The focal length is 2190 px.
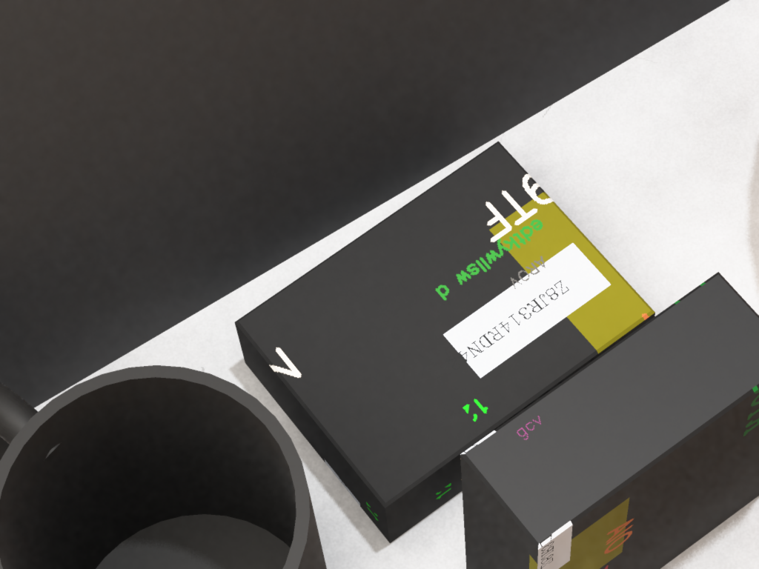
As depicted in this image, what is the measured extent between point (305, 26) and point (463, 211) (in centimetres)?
8.5

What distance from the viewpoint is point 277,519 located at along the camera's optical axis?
55.2 cm

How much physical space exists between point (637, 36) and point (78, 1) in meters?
0.212

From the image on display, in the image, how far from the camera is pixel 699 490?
1.723ft

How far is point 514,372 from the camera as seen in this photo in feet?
1.833

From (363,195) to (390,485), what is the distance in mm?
94

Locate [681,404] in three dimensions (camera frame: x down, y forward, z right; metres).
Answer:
(0.027, 0.489, 0.068)

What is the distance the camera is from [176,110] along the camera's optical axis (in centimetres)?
51.5

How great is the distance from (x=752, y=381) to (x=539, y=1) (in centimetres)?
13.4

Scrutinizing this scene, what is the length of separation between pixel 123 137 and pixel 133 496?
9.6 cm

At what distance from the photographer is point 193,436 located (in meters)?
0.523

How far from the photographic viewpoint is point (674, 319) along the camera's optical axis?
49.8cm

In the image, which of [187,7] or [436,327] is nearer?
[187,7]

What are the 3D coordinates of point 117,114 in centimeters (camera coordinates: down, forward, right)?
(-3.9, 50.2, -6.0)

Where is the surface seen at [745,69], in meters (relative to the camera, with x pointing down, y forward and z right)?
(-0.062, 0.627, 0.105)

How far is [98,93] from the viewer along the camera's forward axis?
491 millimetres

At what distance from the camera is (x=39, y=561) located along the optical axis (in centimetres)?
52.1

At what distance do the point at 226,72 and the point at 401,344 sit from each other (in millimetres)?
92

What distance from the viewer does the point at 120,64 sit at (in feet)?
1.597

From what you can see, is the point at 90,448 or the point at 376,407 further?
the point at 376,407

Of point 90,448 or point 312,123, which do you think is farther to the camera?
point 312,123
